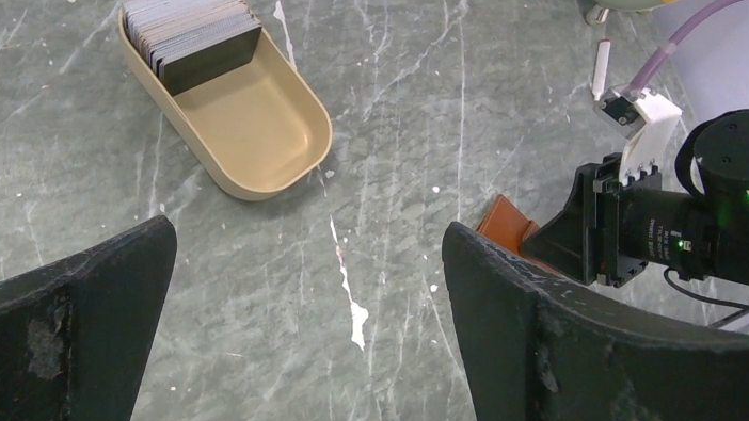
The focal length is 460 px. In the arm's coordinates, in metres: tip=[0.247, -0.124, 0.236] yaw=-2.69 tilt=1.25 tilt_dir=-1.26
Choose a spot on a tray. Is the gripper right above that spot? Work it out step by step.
Tray: at (250, 120)
Going straight down, the gripper lands at: (204, 285)
Gap right in the picture ≈ 0.023 m
Gap up in the picture ≈ 0.138 m
Picture right, in the arm's axes = (cos(yaw), sin(yaw)) = (cos(-2.69), sin(-2.69)) = (-0.900, -0.436)
Picture up, in the arm's axes = (-sin(yaw), cos(yaw)) = (0.436, -0.900)
Move = gap right × picture right + gap up × picture up = 0.023 × (-0.900, -0.436) + 0.138 × (0.436, -0.900) = (0.039, -0.134) m
Target = tip + move = (0.247, -0.124) + (0.039, -0.134) = (0.286, -0.258) m
Length of the move = √(0.039² + (-0.134)²) = 0.140 m
Lined up (within 0.02 m)? 0.140 ≥ 0.02, so no
